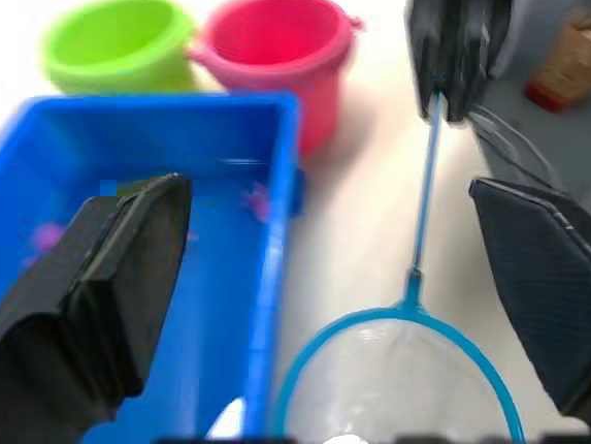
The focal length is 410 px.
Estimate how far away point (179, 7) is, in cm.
30.8
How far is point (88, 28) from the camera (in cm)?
32.6
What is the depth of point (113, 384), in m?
0.066
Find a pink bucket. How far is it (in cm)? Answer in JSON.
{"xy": [281, 38], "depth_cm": 33.4}
